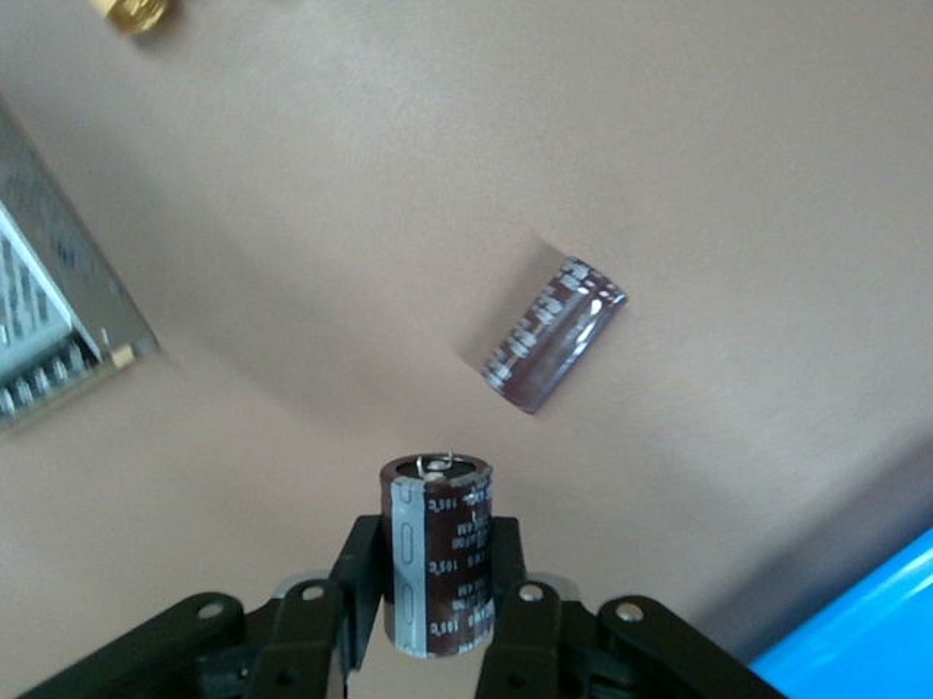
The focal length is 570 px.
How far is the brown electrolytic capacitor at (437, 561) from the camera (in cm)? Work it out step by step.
Actual span ≈ 5.2 cm
Endpoints: (436, 453), (438, 657)
Span in pixels = sqrt((438 - 436)^2 + (657 - 453)^2) = 204 px
Distance = focal length * actual span / span in pixels = 570 * 5.2 / 204 = 14.5 cm
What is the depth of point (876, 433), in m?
0.26
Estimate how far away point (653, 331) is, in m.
0.25
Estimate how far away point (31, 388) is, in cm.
23.4
